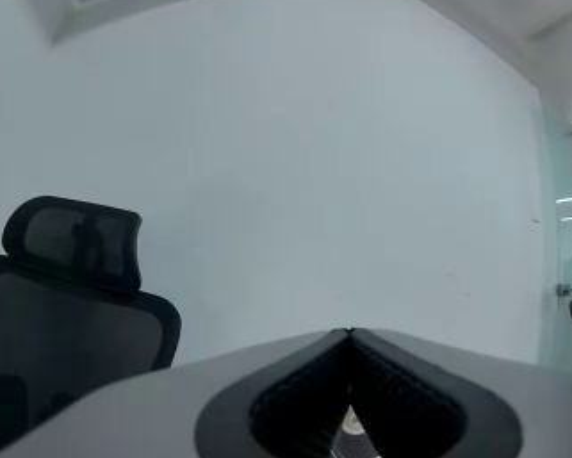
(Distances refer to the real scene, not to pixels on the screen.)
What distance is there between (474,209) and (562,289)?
830mm

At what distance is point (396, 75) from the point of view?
3.207ft

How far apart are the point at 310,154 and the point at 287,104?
0.19m

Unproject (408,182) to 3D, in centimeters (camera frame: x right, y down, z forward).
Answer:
(46.8, -17.6, 94.5)

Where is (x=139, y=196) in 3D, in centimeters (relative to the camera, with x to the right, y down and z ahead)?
(-40.4, -8.0, 72.8)

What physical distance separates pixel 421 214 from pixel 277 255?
0.58 m

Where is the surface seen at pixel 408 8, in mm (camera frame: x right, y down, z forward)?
(601, -1195, 1056)

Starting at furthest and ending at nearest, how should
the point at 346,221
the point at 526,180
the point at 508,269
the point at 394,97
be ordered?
the point at 526,180 > the point at 508,269 > the point at 394,97 > the point at 346,221

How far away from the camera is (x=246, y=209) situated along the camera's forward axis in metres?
0.80

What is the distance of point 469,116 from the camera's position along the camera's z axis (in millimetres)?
1083

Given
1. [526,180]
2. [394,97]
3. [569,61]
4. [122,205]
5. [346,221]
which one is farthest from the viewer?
[569,61]

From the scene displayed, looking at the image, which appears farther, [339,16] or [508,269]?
[508,269]

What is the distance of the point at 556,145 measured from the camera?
1302 millimetres

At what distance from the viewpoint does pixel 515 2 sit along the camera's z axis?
1466mm

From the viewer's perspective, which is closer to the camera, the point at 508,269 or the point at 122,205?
the point at 122,205

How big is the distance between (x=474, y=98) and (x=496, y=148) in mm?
308

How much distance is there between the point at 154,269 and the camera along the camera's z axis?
0.72 meters

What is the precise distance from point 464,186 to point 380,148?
0.48 m

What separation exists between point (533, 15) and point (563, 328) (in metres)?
3.08

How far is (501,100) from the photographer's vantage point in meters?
1.19

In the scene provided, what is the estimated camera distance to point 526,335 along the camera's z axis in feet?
3.56

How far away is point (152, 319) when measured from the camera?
550 millimetres

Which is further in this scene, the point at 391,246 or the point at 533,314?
the point at 533,314
